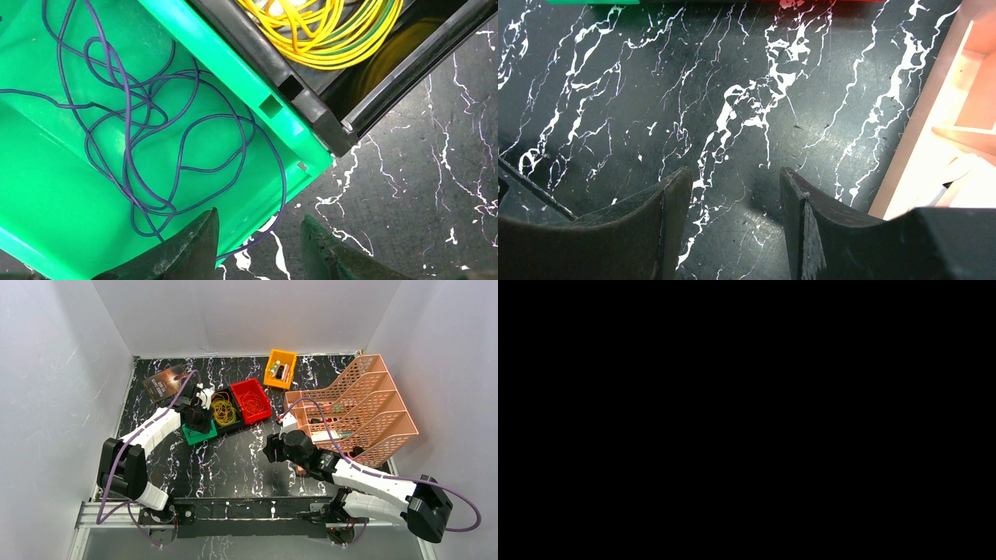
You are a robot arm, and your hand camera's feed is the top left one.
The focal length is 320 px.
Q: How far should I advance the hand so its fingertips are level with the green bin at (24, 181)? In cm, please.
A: 1.0 centimeters
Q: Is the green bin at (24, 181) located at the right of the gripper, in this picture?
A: no
